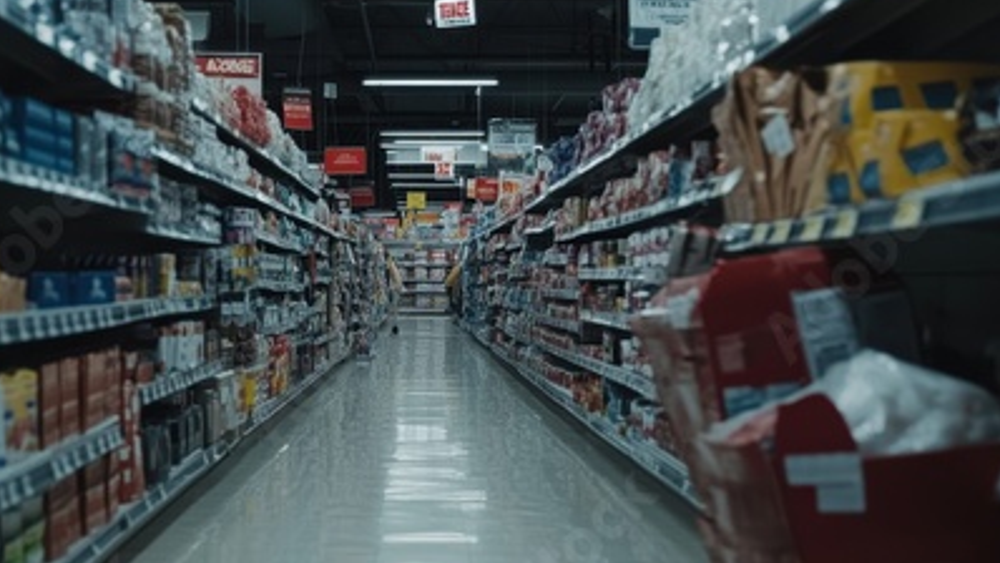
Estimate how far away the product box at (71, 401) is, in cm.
315.3
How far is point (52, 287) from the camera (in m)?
3.068
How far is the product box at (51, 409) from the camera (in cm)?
297.1
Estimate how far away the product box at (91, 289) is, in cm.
339.1
